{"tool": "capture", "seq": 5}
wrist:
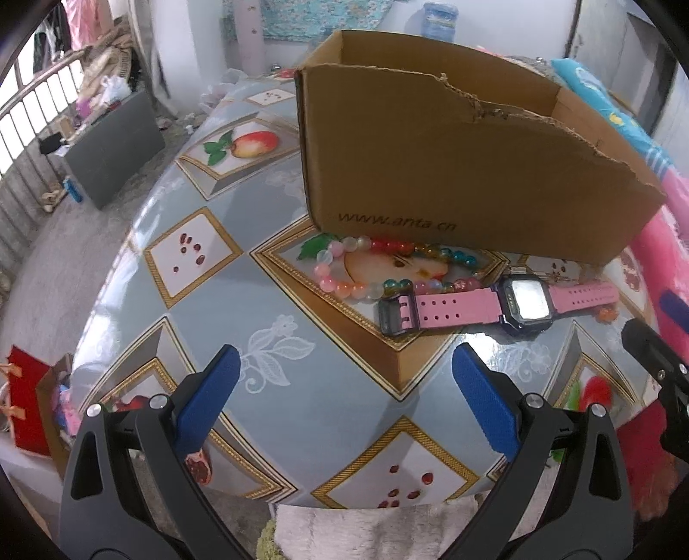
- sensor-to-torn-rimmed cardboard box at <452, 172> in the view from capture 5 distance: 130 mm
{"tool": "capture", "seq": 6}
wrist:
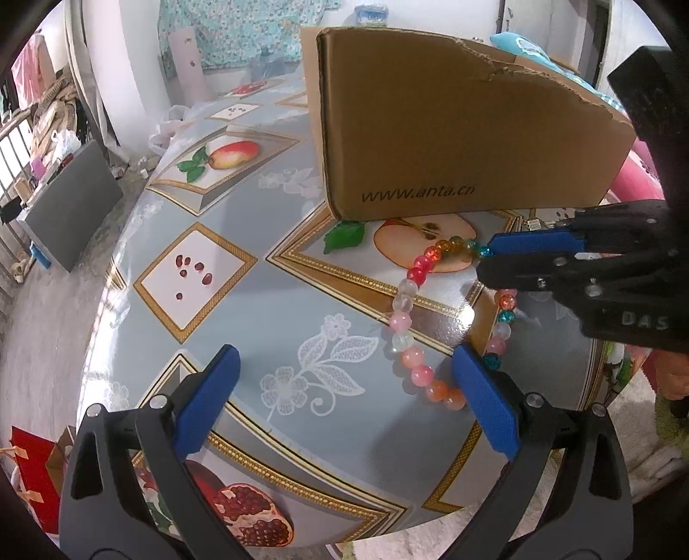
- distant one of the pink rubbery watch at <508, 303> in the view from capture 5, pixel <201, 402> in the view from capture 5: the pink rubbery watch at <508, 303> in the view from capture 5
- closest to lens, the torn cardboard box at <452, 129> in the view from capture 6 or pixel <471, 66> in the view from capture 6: pixel <471, 66> in the view from capture 6
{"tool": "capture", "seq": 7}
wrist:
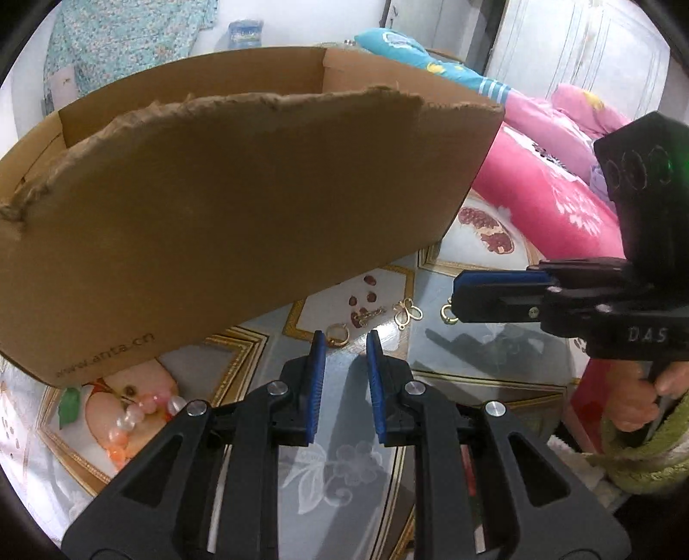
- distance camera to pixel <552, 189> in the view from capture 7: 270 mm
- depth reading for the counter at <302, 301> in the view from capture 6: 136 mm
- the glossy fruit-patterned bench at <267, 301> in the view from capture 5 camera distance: 168 mm
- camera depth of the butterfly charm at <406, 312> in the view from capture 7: 155 mm
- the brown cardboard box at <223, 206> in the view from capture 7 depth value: 74 mm
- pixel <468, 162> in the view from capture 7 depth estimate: 133 mm
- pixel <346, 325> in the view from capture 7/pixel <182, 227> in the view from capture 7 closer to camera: pixel <182, 227> in the view from capture 7
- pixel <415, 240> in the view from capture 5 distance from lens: 183 mm
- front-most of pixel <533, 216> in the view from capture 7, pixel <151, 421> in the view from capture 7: pixel <151, 421> in the view from capture 7
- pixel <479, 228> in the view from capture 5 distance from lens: 166 mm
